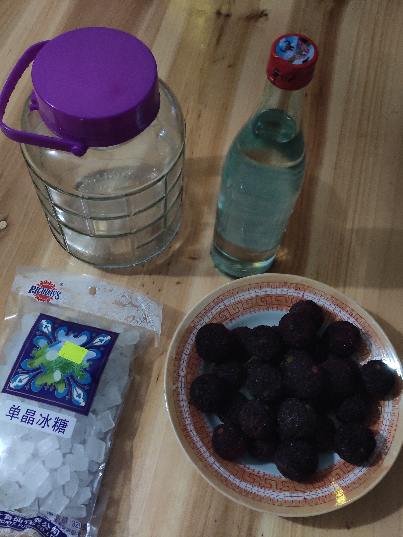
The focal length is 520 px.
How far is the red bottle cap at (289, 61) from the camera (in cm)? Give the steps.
Endpoints: (292, 33), (292, 90)
Physical span ≈ 3.6 cm
Span in pixels = 90 − 33 = 57 px
Distance = focal length × physical span / span in pixels = 520 × 3.6 / 57 = 32.8 cm
